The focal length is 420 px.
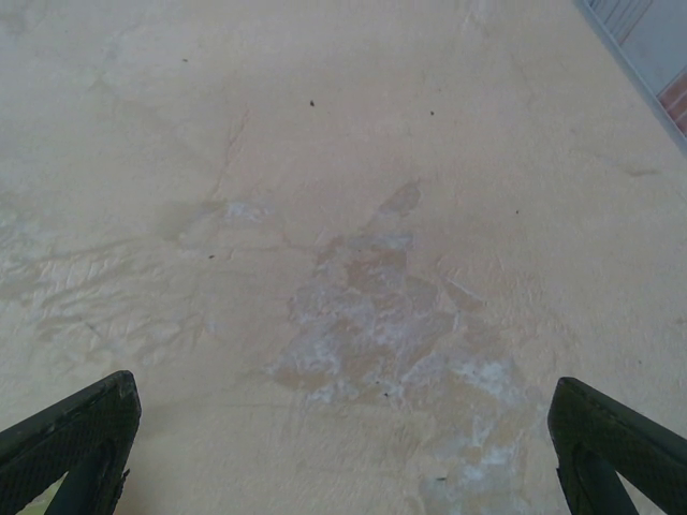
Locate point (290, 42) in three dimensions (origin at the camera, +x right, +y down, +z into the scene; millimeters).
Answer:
(-30, -128, 253)

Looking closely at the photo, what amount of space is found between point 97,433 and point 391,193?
164 millimetres

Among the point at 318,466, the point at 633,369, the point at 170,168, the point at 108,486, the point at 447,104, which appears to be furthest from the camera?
the point at 447,104

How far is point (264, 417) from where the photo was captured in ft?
0.552

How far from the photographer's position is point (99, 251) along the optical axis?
194mm

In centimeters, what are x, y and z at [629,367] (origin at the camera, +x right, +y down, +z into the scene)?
(12.6, 4.9, 18.3)

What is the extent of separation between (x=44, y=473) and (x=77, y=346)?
125mm

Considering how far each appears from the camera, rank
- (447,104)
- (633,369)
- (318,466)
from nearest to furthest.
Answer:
(318,466)
(633,369)
(447,104)

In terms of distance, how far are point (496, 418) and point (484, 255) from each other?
0.073 meters

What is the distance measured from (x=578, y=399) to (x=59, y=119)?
0.262 meters

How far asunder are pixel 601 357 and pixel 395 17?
22.6 centimetres

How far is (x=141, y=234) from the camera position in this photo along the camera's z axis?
198 mm

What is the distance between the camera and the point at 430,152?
224 mm

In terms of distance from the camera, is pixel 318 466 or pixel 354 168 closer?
pixel 318 466

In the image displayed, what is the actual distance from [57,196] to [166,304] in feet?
0.269

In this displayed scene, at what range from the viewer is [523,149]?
0.228m

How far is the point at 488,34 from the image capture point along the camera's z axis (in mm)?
263

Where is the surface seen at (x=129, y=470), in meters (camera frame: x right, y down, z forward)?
(-0.079, 0.081, 0.157)

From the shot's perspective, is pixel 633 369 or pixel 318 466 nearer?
pixel 318 466

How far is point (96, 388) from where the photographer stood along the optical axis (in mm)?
83

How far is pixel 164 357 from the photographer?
176 mm

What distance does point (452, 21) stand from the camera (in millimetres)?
266

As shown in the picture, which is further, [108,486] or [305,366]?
[305,366]
